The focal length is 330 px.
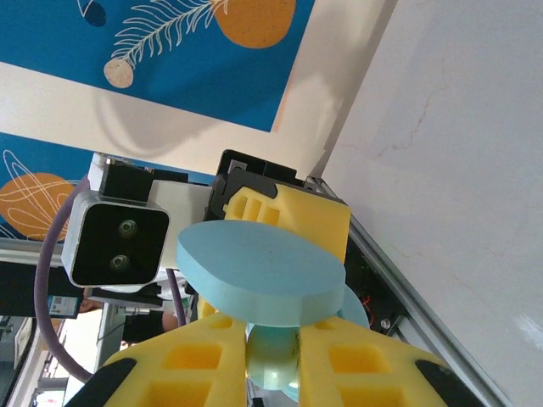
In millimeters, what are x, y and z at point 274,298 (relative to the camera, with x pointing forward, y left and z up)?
(73, -1, -21)

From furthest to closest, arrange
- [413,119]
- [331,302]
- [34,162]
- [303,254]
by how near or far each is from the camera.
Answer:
[34,162] > [413,119] > [303,254] > [331,302]

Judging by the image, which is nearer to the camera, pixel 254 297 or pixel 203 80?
pixel 254 297

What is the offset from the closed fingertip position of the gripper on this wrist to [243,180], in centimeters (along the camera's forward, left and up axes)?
(6.5, 1.4, 4.5)

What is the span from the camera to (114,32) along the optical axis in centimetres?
56.1

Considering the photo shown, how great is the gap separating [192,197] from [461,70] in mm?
421

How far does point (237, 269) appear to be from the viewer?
8.4 cm

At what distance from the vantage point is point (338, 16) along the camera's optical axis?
0.631 m

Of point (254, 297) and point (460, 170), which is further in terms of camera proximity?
point (460, 170)

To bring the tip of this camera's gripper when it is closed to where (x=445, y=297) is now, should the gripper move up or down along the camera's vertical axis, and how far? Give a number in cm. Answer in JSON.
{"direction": "down", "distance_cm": 8.2}

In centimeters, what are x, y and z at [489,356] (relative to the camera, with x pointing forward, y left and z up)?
(34.4, -23.0, -16.1)

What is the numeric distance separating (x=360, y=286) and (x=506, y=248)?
0.701ft

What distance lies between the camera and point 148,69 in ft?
1.972

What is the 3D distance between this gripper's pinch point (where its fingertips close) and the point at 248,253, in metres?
0.021

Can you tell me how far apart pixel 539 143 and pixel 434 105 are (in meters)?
0.160

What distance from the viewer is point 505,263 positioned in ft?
1.131

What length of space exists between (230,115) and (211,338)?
2.106ft

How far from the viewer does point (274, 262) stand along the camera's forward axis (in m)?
0.092

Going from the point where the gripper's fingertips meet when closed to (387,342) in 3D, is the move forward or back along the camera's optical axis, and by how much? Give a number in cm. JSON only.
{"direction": "back", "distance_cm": 2.4}

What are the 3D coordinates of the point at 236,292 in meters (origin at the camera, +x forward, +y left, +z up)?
(0.074, 0.007, -0.020)

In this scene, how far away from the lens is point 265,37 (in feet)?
2.031

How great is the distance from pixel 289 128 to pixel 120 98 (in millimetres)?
339

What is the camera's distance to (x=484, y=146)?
38.9 cm

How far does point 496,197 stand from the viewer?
36.5 centimetres

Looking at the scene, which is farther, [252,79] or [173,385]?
[252,79]

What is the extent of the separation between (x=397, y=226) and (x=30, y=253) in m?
0.727

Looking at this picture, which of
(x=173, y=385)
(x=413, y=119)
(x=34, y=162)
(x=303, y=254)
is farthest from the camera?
(x=34, y=162)
